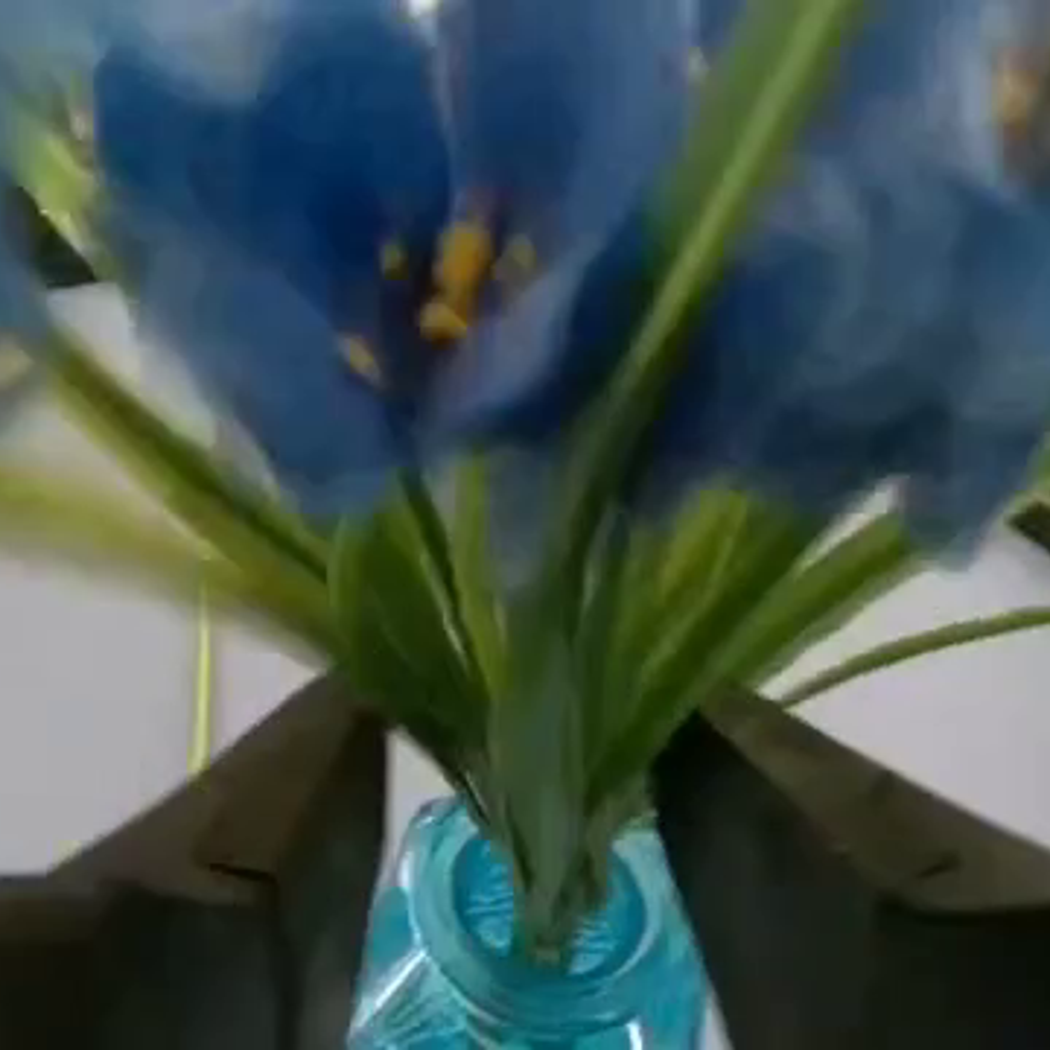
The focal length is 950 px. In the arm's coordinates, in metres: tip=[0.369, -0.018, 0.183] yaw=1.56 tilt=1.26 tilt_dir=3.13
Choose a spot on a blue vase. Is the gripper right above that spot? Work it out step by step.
Blue vase: pixel (450, 993)
Where the gripper would land: (511, 955)
Offset right in the image ≈ -0.009 m
Offset up in the image ≈ -0.003 m
Image right, in the arm's axes = (cos(yaw), sin(yaw)) = (cos(1.56), sin(1.56)) = (0.011, 1.000)
Image up, in the arm's axes = (-sin(yaw), cos(yaw)) = (-1.000, 0.011)
Move = offset right × image right + offset up × image up = -0.009 × (0.011, 1.000) + (-0.003) × (-1.000, 0.011) = (0.003, -0.009) m
Target = tip + move = (0.369, -0.018) + (0.003, -0.009) = (0.372, -0.027) m
Distance to move = √(0.003² + (-0.009)²) = 0.009 m
Lined up (within 0.02 m)? 0.009 < 0.02, so yes
